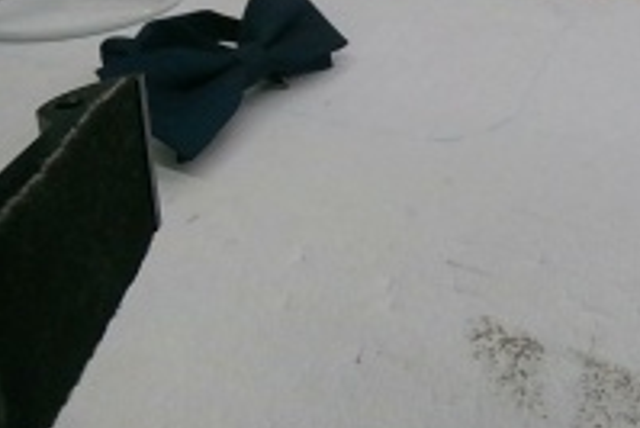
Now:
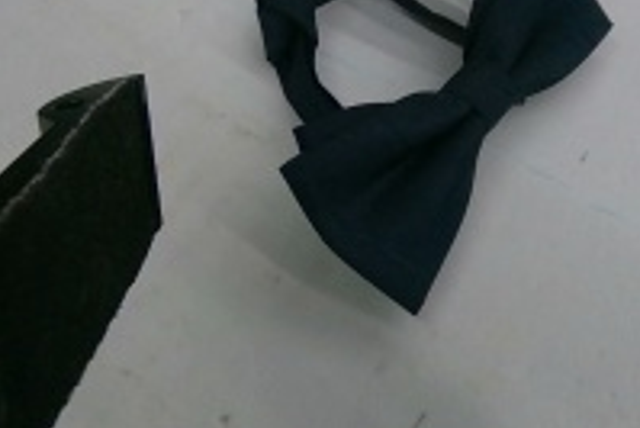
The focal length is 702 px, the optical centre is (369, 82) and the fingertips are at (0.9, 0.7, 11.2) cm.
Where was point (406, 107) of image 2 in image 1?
[191, 55]
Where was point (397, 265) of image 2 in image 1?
[181, 136]
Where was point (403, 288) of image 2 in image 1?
[183, 146]
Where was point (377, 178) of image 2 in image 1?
[167, 92]
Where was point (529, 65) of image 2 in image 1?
[280, 47]
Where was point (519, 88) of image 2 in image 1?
[273, 58]
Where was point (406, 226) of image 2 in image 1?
[186, 115]
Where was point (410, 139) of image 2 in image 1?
[188, 73]
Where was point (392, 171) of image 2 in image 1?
[178, 91]
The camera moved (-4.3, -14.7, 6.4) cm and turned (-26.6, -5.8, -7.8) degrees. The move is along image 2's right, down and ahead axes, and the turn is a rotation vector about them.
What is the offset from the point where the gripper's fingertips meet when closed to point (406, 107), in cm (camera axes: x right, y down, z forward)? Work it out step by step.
In image 1: (191, 55)
Lens distortion: small
Corrected for the turn = (191, 55) rotated by (26.6, 5.8, 7.8) degrees = (276, -322)
Parallax in y = -322 - 107 = -429 px
Pixels from centre = -322 - 82 = -404 px
Depth = (focal length · move down - pixels from centre · move ahead) / parallax = (702 · (-14.7) - (-404) · 6.4) / (-429) = (-10319.4 - (-2585.6)) / (-429) = -7733.8 / (-429) = 18.0 cm
Right of the camera = (x - centre x) · depth / focal length = (406 - 369) · 18.0 / 702 = 0.9 cm
Down from the camera = (y - centre y) · depth / focal length = (107 - 82) · 18.0 / 702 = 0.6 cm
Offset = (right, down, depth) - fingertips = (0.9, 0.6, 18.0) - (0.9, 0.7, 11.2) = (0.0, -0.1, 6.8) cm
Between the fingers? no
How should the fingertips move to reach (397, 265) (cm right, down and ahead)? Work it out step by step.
In image 1: (181, 136)
Lens distortion: small
Corrected for the turn = (181, 136) rotated by (26.6, 5.8, 7.8) degrees = (262, -225)
Parallax in y = -225 - 265 = -490 px
Pixels from centre = -225 - 82 = -307 px
Depth = (focal length · move down - pixels from centre · move ahead) / parallax = (702 · (-14.7) - (-307) · 6.4) / (-490) = (-10319.4 - (-1964.8)) / (-490) = -8354.6 / (-490) = 17.1 cm
Right of the camera = (x - centre x) · depth / focal length = (397 - 369) · 17.1 / 702 = 0.7 cm
Down from the camera = (y - centre y) · depth / focal length = (265 - 82) · 17.1 / 702 = 4.5 cm
Offset = (right, down, depth) - fingertips = (0.7, 4.5, 17.1) - (0.9, 0.7, 11.2) = (-0.2, 3.8, 5.9) cm
Between the fingers? no
